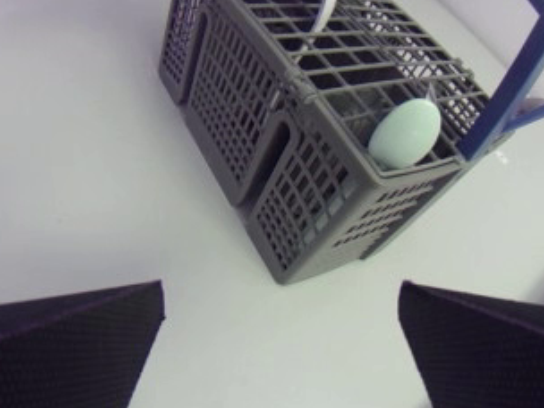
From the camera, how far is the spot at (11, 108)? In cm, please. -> 25.5 centimeters
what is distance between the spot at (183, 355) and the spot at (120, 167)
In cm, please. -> 13.1 centimeters
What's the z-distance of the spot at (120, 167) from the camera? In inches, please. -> 10.3 inches
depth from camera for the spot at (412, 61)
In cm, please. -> 21.9 centimeters
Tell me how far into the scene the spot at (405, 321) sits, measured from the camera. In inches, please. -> 3.9 inches
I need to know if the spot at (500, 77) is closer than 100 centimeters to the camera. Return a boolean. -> True
